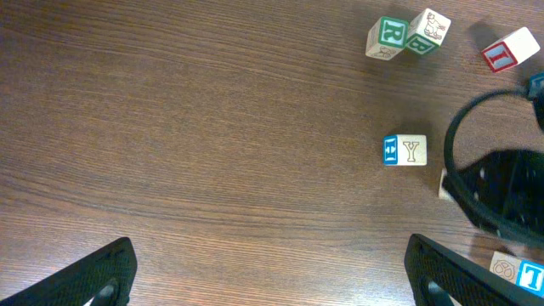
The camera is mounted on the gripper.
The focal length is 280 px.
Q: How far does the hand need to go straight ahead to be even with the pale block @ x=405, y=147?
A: roughly 18 cm
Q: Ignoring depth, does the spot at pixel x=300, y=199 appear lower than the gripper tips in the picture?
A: no
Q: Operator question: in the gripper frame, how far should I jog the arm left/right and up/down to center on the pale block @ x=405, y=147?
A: right 13 cm; down 4 cm
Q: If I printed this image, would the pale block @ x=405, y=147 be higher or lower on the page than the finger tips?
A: higher
